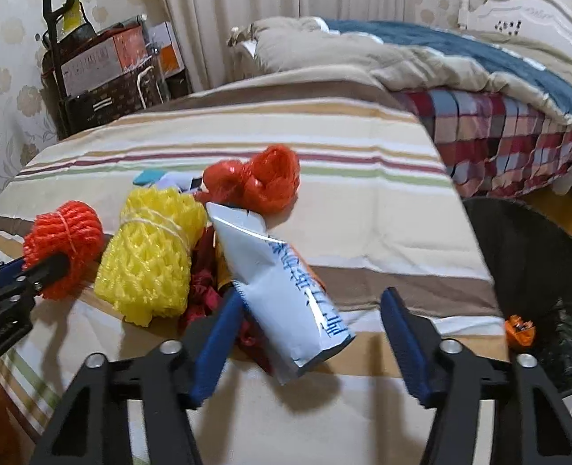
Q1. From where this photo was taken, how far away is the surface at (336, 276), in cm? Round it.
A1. Around 16 cm

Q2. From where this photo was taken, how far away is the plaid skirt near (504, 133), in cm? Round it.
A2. Around 50 cm

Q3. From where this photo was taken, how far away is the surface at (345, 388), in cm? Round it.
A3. Around 11 cm

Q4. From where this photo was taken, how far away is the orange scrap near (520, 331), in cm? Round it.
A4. Around 25 cm

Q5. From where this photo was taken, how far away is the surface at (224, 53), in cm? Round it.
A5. Around 159 cm

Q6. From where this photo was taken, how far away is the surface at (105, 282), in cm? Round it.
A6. Around 11 cm

